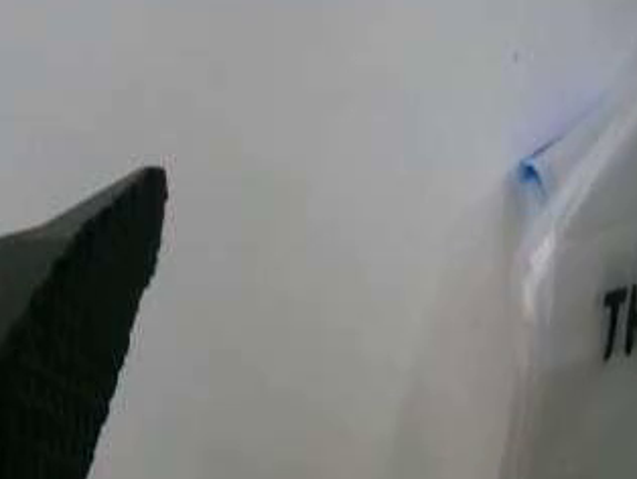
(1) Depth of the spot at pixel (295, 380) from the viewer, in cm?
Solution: 37.9 centimetres
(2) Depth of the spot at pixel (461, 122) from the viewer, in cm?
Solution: 36.3 centimetres
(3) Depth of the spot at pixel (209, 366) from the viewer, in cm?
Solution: 37.4 centimetres
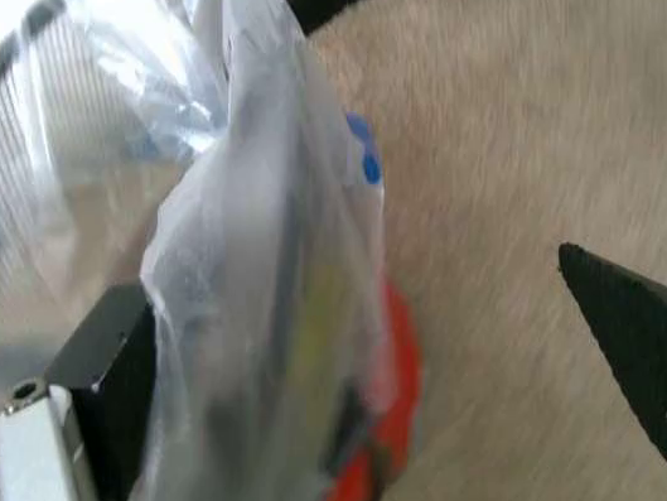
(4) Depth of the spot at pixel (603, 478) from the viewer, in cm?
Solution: 28.8 centimetres
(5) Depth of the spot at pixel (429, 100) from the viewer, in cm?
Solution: 41.5 centimetres
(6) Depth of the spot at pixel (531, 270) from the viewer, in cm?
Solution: 34.8 centimetres
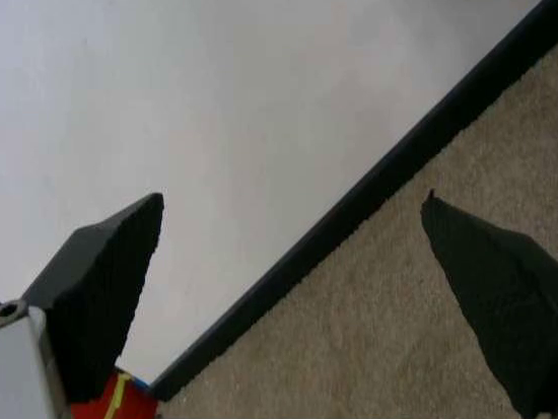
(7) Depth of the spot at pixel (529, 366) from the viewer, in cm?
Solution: 8.3 centimetres
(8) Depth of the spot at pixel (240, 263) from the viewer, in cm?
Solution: 50.6 centimetres
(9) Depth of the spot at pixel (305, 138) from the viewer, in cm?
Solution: 42.6 centimetres
